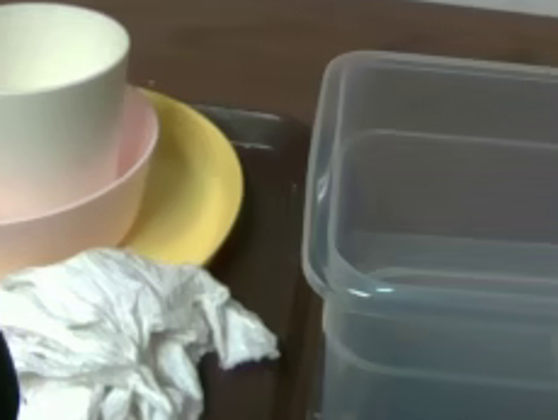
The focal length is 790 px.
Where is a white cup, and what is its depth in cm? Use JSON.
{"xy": [20, 64], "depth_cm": 31.6}
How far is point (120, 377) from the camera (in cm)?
24.9
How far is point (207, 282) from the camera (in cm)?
27.9
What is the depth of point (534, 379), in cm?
21.7
